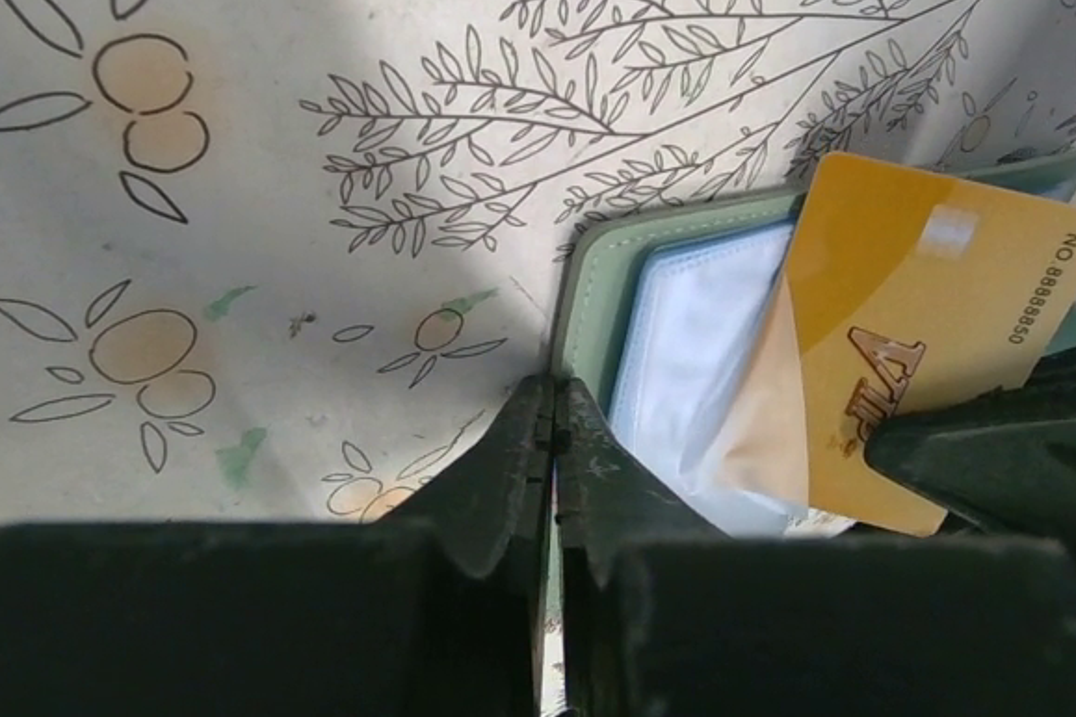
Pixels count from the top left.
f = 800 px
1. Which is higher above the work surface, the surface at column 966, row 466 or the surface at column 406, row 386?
The surface at column 966, row 466 is higher.
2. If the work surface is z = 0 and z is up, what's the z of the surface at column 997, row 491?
It's 2.0 inches up.
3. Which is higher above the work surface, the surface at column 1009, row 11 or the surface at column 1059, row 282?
The surface at column 1059, row 282 is higher.
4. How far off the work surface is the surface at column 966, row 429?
It's 1.7 inches up.
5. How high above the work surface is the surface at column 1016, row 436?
Its height is 1.9 inches.
